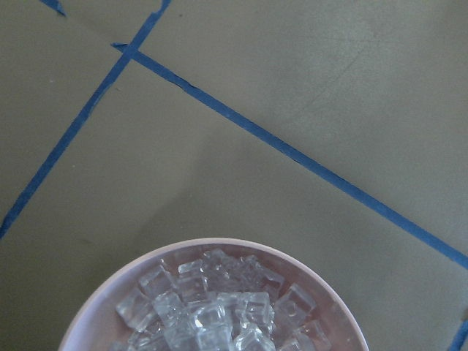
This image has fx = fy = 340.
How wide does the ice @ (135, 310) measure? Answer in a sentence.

To fit around the ice @ (135, 310), the fingers should spread 0.027 metres.

